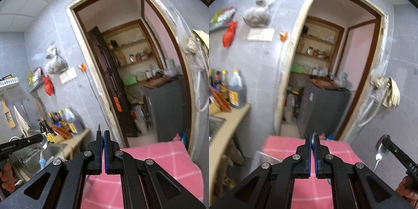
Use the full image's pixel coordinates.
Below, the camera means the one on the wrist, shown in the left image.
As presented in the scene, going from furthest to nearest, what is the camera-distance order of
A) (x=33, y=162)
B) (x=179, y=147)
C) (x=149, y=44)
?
(x=149, y=44) > (x=33, y=162) > (x=179, y=147)

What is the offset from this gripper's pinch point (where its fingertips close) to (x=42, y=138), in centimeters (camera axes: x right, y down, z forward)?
(-13.4, 3.4, 5.3)

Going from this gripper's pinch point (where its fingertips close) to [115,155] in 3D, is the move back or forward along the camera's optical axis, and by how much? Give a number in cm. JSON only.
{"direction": "back", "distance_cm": 5.2}

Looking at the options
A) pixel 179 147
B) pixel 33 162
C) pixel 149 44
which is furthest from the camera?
pixel 149 44

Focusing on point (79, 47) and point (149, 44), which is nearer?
point (79, 47)

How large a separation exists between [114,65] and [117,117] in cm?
96.1

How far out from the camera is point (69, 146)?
661mm

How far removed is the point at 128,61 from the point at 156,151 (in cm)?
182.8

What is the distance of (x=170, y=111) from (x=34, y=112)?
1496mm

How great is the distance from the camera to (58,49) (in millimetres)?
713

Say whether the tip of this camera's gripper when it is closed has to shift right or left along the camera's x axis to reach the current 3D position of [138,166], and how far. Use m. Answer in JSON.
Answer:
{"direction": "right", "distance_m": 0.031}

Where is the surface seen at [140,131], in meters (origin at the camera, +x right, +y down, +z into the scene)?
(0.659, 0.486, 1.659)

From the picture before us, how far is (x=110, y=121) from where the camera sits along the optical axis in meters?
0.796

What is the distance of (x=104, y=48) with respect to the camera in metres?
1.369

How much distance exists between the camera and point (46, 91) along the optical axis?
0.800m

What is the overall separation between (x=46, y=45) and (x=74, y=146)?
97.5cm

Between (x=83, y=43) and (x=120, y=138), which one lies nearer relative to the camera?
(x=83, y=43)

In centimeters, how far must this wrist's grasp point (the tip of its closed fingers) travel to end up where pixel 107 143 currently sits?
3.6

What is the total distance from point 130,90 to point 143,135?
0.925 m

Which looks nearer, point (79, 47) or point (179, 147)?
point (179, 147)

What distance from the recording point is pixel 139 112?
61.33 inches

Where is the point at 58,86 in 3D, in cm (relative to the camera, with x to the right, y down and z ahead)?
(-42.7, -16.8, 83.8)

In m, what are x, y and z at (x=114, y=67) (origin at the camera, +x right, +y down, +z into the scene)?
(0.166, -0.572, 1.455)

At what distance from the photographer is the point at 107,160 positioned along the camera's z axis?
0.071m

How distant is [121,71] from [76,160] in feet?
6.625

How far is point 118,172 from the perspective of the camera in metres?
0.063

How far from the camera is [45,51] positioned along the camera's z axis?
0.761 meters
